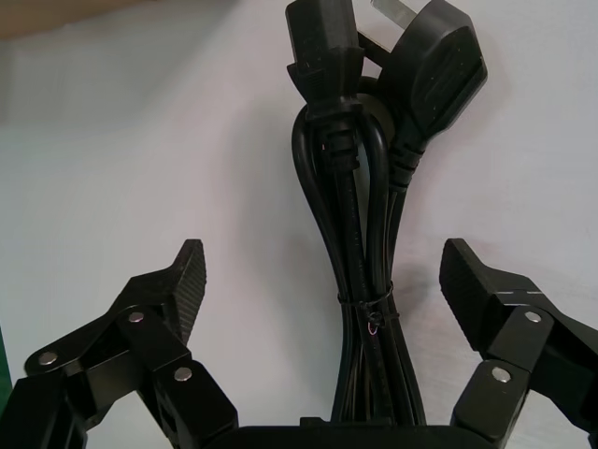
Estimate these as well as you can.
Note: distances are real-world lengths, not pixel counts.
How far from the point at (164,67) is the point at (272,155)?

About 0.074 m

Camera-wise, the point at (350,245) or the point at (428,208), which is closer?

The point at (350,245)

What's the depth of the point at (376,150) in this frame?

About 0.140 m

